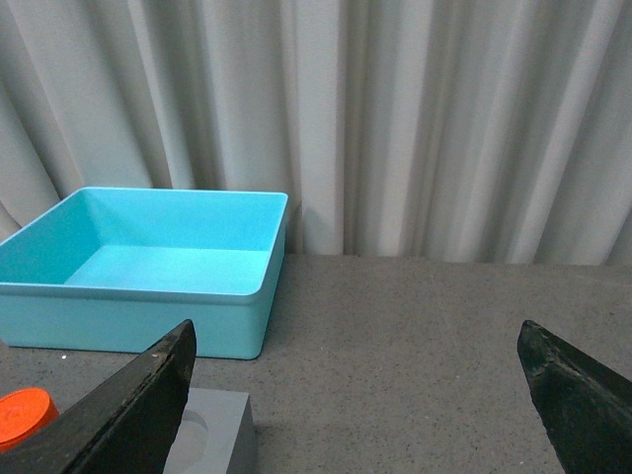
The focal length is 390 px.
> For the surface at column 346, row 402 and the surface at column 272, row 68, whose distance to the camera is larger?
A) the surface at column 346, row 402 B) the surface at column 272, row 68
B
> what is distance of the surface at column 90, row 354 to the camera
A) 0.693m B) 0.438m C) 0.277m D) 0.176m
B
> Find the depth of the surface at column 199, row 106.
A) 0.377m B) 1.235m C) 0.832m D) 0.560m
D
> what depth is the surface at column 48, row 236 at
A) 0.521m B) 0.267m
A
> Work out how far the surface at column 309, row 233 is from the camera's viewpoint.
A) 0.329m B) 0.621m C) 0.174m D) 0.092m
B
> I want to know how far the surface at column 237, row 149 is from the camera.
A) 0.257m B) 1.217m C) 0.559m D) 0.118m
C
